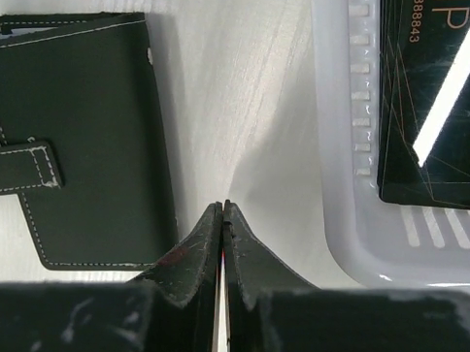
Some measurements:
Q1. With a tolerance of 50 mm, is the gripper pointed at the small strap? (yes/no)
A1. no

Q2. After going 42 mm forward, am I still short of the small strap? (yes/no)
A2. no

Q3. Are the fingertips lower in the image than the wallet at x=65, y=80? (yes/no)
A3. yes

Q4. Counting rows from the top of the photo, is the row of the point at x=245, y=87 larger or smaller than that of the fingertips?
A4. smaller

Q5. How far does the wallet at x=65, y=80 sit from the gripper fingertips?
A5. approx. 80 mm

